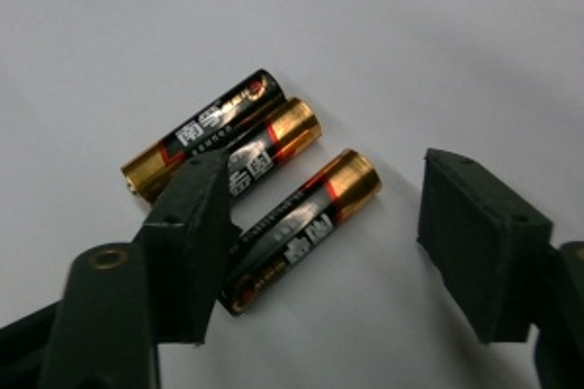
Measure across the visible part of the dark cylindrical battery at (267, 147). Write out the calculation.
Actual size ~ 1.2 cm
Edge pixels: (253, 128), (280, 164)
Apparent size = sqrt((280 - 253)**2 + (164 - 128)**2) = 45 px
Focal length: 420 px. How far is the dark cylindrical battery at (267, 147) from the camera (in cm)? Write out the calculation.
Distance from the camera = focal length * actual size / apparent size = 420 * 1.2 / 45 = 11.2 cm
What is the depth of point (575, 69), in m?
0.13
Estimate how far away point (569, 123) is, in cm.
11.8
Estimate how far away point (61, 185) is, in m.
0.12
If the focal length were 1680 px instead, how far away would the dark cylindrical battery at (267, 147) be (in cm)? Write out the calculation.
Distance from the camera = focal length * actual size / apparent size = 1680 * 1.2 / 45 = 44.8 cm
